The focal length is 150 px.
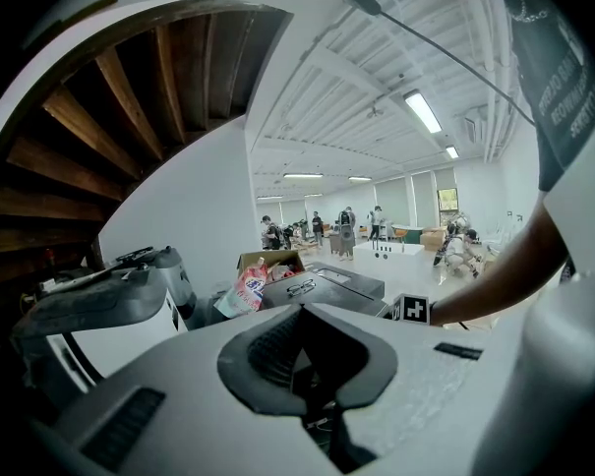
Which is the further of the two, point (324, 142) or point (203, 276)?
point (324, 142)

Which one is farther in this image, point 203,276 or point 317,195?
point 317,195

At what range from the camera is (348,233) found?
13.693 feet

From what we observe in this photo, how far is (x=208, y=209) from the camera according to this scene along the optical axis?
142.0 cm

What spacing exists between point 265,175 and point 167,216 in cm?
347.9

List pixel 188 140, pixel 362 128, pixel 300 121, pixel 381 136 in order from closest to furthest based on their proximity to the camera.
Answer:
1. pixel 188 140
2. pixel 300 121
3. pixel 362 128
4. pixel 381 136

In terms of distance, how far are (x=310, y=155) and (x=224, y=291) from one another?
3287mm

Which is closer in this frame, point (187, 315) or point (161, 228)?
point (187, 315)

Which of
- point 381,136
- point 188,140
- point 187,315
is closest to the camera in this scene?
point 187,315

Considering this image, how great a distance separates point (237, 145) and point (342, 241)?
3708 mm

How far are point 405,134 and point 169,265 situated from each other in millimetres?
4081

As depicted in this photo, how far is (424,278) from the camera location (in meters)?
2.369

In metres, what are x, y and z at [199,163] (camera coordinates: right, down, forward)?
(-1.054, -0.785, 1.311)

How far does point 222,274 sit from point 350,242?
3.624 metres

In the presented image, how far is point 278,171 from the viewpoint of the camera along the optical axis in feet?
13.392

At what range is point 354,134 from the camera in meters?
2.352

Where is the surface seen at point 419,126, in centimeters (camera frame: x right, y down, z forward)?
(196.3, -178.9, 159.9)

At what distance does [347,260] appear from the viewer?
14.386 ft

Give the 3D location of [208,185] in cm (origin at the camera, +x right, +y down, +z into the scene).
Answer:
(-95.0, -55.8, 140.0)

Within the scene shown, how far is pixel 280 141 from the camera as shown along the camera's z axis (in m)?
2.377

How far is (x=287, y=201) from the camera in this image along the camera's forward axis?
5335 mm

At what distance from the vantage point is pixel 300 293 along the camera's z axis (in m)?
0.656

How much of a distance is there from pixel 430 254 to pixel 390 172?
9.933ft
